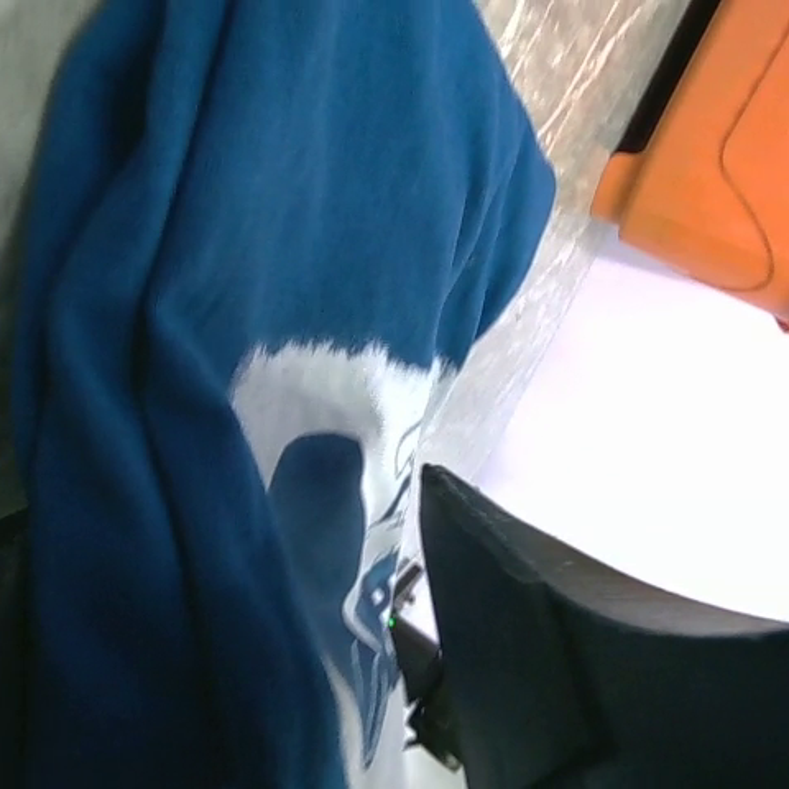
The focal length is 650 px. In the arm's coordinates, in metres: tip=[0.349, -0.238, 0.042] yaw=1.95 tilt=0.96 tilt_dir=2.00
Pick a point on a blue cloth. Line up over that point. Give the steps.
Blue cloth: at (291, 198)
Going straight down, the gripper lands at: (276, 475)
Offset right in the image ≈ 0.016 m
Offset up in the image ≈ 0.061 m
Image right, in the arm's axes = (cos(yaw), sin(yaw)) = (cos(1.95), sin(1.95)) = (-0.370, 0.929)
Image up, in the arm's axes = (-sin(yaw), cos(yaw)) = (-0.929, -0.370)
Move = offset right * image right + offset up * image up = 0.016 * (-0.370, 0.929) + 0.061 * (-0.929, -0.370) = (-0.063, -0.008) m
Goal = tip + move = (0.349, -0.238) + (-0.063, -0.008) = (0.286, -0.246) m
Length of the move = sqrt((-0.063)^2 + (-0.008)^2) = 0.064 m
Lined up already (within 0.02 m)? 0.064 >= 0.02, so no
